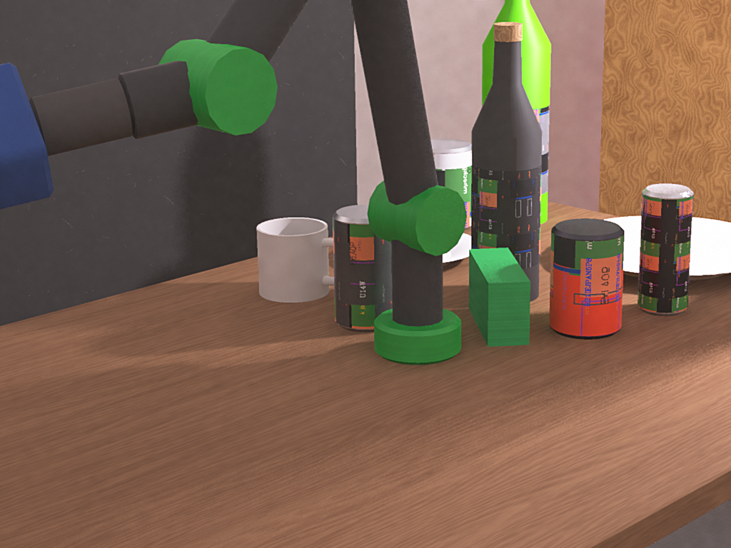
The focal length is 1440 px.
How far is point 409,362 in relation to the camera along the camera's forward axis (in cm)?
139.7

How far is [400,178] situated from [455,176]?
1.603 ft

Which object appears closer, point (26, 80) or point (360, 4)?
point (360, 4)

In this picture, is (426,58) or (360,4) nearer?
(360,4)

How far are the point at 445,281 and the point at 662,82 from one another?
5.306 feet

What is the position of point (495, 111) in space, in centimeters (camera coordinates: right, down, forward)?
(13.8, -17.2, 152.6)

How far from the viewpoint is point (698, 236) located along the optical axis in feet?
5.868

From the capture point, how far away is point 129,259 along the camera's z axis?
2022 mm

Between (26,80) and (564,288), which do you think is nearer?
(564,288)

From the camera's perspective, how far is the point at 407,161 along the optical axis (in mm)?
1347

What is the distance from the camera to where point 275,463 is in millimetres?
1187

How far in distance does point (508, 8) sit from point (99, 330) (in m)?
0.685

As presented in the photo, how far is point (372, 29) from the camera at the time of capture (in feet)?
4.253

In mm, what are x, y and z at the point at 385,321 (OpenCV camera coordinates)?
(20, 47, 1420)

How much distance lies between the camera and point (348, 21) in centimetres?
222.0

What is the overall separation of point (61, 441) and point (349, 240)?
0.380 m

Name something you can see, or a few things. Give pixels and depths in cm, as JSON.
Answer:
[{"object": "bottle", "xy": [507, 162], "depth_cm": 152.7}, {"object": "block", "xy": [499, 297], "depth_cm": 143.3}]

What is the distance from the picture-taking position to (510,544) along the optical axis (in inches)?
41.16
